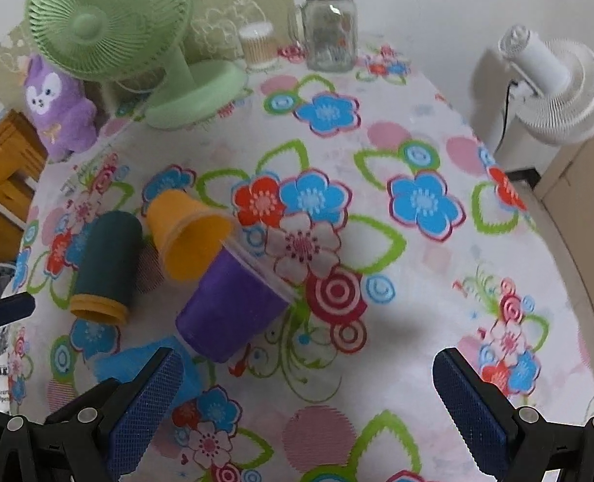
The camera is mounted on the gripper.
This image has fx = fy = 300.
Query: does the camera sit more than 80 mm from the purple cup located at (x=228, y=307)
[a] Yes
[b] No
Result: a
Query: What's the depth of pixel (x=95, y=330) in this frame?
[a] 141 mm
[b] 261 mm
[c] 76 mm
[d] 41 mm
Result: b
Query: Which one's nearer, pixel (x=297, y=453) or the small container located at (x=256, y=43)?
[a] pixel (x=297, y=453)
[b] the small container located at (x=256, y=43)
Result: a
Query: Any idea how far the small container located at (x=256, y=43) is from the blue cup located at (x=130, y=363)?
[a] 453 mm
[b] 307 mm
[c] 208 mm
Result: a
